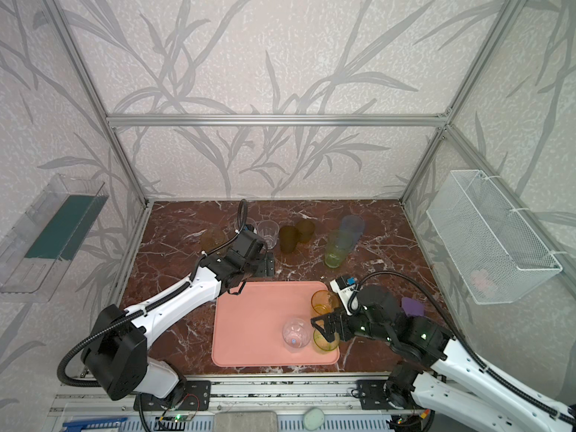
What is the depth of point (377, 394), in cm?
74.6
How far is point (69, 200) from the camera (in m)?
0.80
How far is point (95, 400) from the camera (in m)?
0.75
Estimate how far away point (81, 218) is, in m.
0.68
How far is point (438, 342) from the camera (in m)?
0.51
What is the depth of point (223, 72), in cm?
86.9
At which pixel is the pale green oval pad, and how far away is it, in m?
(314, 418), 0.698 m
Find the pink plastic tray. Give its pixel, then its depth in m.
(247, 331), 0.856 m
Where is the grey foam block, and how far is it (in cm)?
(230, 428), 67.9 cm
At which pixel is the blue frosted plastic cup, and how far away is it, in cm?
(352, 228), 100.7 cm
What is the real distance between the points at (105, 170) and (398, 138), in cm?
111.0
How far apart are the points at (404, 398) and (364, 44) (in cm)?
96.2
